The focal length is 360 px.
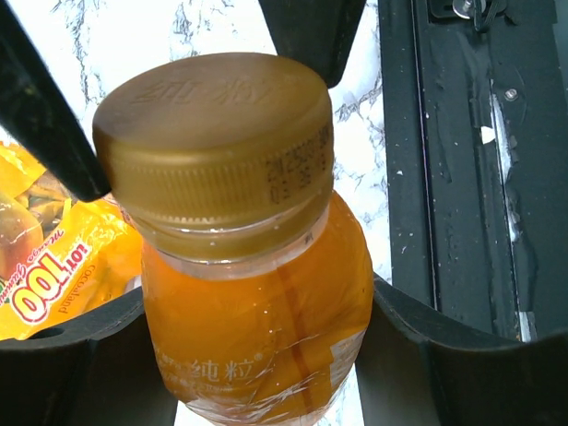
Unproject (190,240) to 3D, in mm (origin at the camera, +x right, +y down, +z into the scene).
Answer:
(-15, 4, 56)

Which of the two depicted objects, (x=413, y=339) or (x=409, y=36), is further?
(x=409, y=36)

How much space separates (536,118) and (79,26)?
47.5 cm

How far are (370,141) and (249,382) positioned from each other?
11.43 inches

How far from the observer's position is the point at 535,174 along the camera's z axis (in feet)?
1.014

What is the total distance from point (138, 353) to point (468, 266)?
29.0 centimetres

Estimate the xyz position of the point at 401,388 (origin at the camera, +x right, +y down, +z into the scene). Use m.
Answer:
(0.025, 0.037, 0.074)

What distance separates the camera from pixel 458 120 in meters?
0.332

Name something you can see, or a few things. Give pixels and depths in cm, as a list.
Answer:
- juice bottle [256,337]: 7.1 cm

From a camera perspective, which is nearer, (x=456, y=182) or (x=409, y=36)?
(x=456, y=182)

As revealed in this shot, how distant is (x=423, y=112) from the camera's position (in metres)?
0.340

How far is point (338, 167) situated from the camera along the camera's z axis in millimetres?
332

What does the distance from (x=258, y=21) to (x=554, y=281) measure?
365 mm

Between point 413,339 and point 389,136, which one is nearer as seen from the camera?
point 413,339

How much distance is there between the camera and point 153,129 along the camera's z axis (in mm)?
51

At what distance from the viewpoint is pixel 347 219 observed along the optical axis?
3.28 inches

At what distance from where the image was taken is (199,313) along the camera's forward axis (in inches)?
2.72

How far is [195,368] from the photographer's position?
77 millimetres
